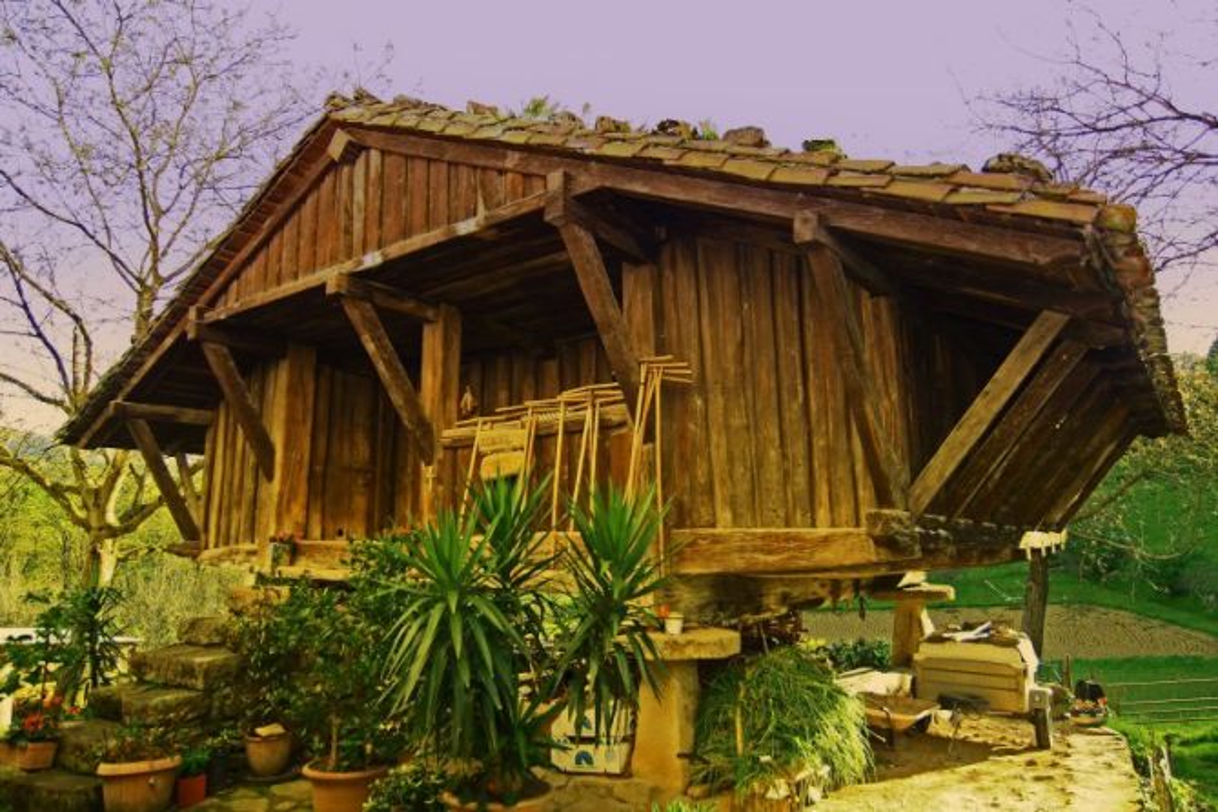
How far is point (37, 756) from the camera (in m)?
6.617
